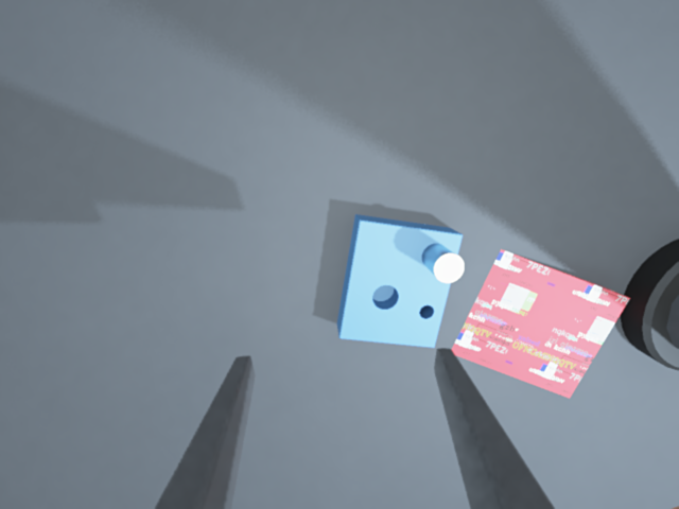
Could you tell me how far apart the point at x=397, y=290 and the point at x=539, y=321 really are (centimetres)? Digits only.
10.1
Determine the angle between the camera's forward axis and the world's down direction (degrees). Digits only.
17
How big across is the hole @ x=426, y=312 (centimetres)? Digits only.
0.9
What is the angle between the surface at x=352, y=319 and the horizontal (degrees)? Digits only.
0
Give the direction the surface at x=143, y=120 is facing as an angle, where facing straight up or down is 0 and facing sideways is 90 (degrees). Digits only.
0
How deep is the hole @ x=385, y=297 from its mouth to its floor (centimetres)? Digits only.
1.2
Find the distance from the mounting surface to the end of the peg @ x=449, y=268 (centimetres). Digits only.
2.1
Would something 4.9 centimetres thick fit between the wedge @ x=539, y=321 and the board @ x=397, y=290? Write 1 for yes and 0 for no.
0
